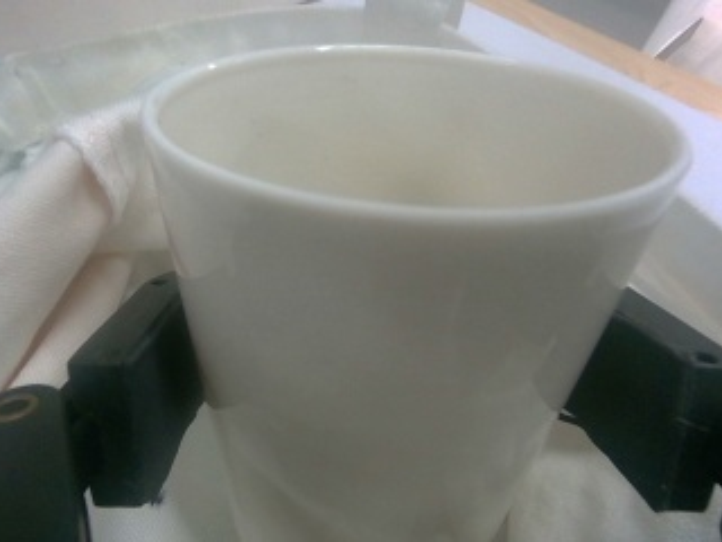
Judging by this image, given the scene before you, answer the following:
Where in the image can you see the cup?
[420, 258]

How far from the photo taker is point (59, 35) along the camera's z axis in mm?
234

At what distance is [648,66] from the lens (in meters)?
0.39

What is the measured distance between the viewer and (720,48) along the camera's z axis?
2.00 meters

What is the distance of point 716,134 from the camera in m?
0.30

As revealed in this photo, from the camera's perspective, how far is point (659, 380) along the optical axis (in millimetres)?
71

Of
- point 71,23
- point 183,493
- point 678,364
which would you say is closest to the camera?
point 678,364

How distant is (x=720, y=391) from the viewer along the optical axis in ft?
0.22

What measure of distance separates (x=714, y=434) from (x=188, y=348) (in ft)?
0.25

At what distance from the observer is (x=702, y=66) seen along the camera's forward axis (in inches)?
73.49

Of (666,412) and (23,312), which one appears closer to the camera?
(666,412)

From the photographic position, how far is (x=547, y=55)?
1.111 feet

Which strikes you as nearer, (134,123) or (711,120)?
(134,123)

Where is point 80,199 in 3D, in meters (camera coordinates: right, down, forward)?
(-0.061, -0.016, 0.103)

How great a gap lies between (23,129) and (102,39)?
3.4 centimetres

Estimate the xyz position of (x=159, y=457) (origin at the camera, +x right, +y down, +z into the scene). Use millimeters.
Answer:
(-28, 25, 65)

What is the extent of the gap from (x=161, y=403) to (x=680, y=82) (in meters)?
0.44

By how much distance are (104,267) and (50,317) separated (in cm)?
2.5
